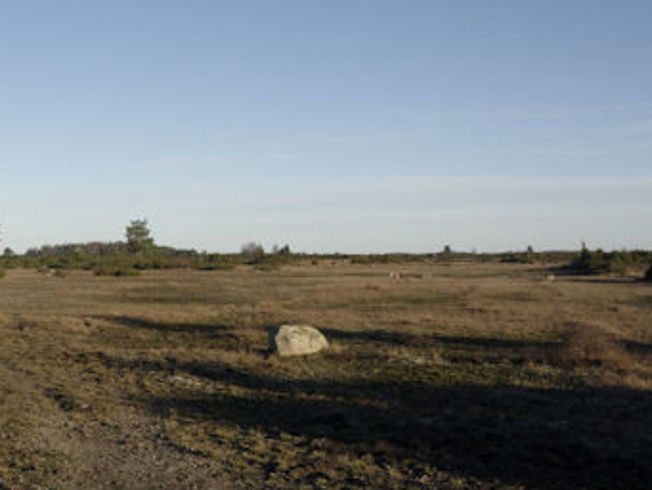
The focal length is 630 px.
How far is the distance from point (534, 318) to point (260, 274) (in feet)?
163

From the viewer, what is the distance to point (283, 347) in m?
21.4

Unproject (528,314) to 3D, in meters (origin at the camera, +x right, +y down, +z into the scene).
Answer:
(9.71, 3.45, 31.84)

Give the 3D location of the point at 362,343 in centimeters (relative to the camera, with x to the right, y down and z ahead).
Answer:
(132, 376, 2412)

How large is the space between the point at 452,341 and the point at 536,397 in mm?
8381

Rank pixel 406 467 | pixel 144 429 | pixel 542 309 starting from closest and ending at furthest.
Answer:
pixel 406 467, pixel 144 429, pixel 542 309

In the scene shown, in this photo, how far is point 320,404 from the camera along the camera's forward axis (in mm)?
15539

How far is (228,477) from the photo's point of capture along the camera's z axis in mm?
10360

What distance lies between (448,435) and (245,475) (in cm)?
451

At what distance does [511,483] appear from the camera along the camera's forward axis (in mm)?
10395

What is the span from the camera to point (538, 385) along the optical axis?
17376 mm

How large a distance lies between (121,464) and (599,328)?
70.2 ft

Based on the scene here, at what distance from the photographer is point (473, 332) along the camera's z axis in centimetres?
2667

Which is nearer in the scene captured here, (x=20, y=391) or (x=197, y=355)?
(x=20, y=391)

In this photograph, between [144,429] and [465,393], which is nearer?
[144,429]

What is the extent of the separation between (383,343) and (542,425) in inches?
423

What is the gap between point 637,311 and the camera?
34.3 metres

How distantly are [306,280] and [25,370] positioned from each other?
4758 centimetres

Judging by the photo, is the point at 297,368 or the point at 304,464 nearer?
the point at 304,464

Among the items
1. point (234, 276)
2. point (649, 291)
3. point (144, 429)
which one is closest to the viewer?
point (144, 429)

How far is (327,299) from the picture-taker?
4257 cm

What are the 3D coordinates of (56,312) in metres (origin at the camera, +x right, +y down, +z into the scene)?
(-15.33, 3.88, 34.49)

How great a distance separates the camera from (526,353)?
21.9m
